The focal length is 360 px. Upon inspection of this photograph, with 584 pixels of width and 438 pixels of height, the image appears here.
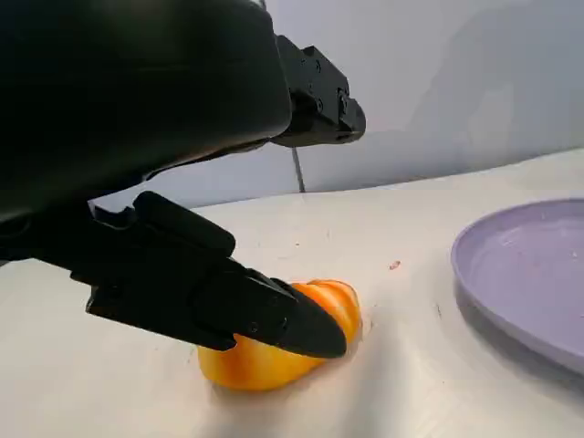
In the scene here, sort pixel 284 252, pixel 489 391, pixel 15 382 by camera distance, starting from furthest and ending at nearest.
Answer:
pixel 284 252
pixel 15 382
pixel 489 391

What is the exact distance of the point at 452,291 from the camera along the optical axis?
25.5 centimetres

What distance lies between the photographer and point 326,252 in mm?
352

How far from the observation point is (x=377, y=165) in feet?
1.638

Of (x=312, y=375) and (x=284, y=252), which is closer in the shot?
(x=312, y=375)

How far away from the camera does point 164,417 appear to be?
0.202 m

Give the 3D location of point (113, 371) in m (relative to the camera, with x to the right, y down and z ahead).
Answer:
(-0.127, 0.106, 0.248)

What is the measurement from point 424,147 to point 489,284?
280mm

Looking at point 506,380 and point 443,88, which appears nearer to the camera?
point 506,380

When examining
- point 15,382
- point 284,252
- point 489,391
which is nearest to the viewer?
point 489,391

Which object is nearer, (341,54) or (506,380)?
(506,380)

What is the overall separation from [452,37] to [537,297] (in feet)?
1.086

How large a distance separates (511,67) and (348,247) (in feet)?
0.988

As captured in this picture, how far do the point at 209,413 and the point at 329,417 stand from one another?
6.8 centimetres

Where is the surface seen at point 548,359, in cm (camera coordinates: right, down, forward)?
(13.1, 7.3, 18.4)

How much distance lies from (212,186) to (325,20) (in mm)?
277

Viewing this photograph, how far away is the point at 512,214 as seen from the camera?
28.8 cm

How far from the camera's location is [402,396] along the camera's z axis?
18.4 centimetres

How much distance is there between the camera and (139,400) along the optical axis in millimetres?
218

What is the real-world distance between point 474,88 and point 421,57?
7.7cm

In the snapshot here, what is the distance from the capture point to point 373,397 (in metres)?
0.187

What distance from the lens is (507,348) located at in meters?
0.198

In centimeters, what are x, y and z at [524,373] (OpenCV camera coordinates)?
(11.6, 7.8, 18.1)
